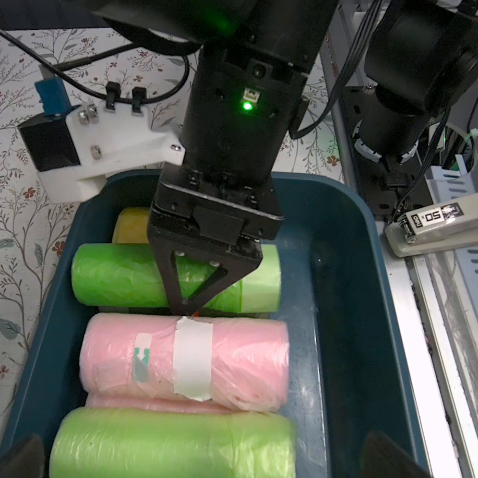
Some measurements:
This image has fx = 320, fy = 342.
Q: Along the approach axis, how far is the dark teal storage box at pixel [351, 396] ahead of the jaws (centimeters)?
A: About 11.7 centimeters, forward only.
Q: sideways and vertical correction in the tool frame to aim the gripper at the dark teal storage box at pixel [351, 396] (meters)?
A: Move the gripper 0.117 meters to the right and 0.108 meters down.
